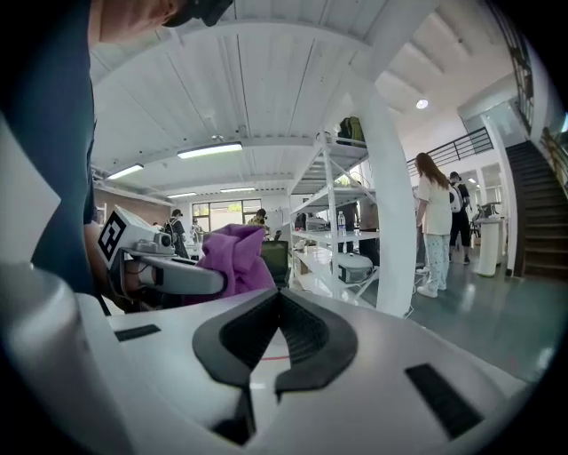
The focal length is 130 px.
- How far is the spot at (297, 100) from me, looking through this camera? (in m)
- Somewhere near 1.525 metres.
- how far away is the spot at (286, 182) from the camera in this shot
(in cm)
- It's 496.1 centimetres away.
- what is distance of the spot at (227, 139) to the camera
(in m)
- Close to 2.243 metres.
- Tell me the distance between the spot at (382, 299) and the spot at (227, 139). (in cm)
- Roughly 330.9 centimetres in a straight line.
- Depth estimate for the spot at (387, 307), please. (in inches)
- I'd estimate 35.5 inches.
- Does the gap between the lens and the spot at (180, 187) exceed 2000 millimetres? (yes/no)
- yes
